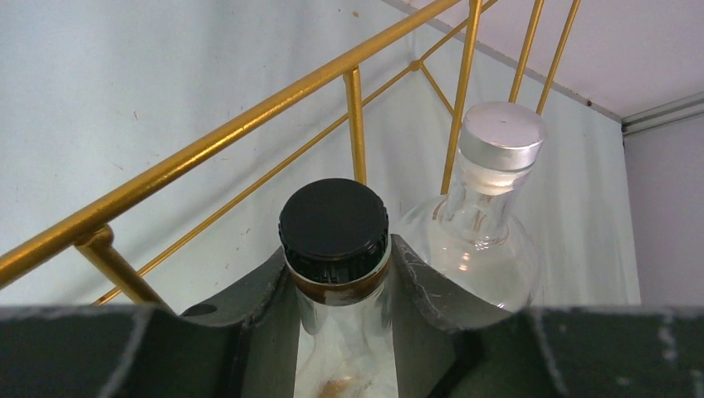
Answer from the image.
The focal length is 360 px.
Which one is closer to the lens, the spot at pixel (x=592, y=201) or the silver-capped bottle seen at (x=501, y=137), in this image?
silver-capped bottle seen at (x=501, y=137)
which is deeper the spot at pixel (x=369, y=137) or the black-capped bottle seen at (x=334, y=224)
spot at pixel (x=369, y=137)
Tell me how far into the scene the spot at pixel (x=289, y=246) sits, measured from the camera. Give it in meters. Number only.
0.087
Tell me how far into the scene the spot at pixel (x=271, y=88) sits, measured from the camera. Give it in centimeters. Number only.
32.3
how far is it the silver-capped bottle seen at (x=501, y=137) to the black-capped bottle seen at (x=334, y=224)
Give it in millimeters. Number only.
85
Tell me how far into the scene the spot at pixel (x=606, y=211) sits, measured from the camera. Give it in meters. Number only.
0.564
